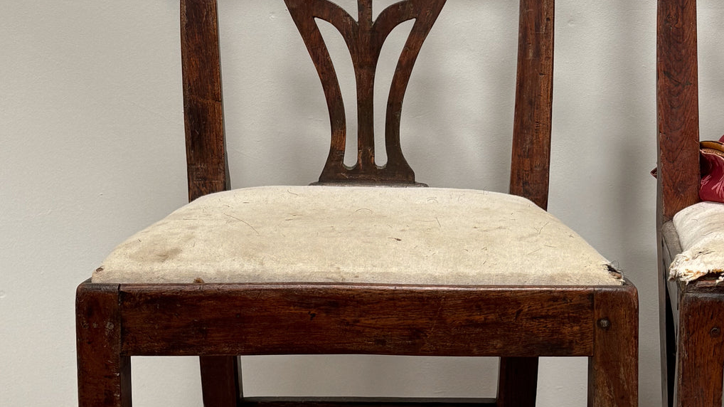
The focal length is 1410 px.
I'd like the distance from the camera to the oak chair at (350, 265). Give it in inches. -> It's about 50.5 inches away.
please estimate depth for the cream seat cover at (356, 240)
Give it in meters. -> Approximately 1.314 meters.
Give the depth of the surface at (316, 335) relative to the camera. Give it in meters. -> It's roughly 1.285 meters from the lens.
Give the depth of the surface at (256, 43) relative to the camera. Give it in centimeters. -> Depth: 186.9 centimeters.
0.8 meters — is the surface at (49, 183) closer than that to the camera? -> no
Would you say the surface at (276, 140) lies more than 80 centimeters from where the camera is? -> yes
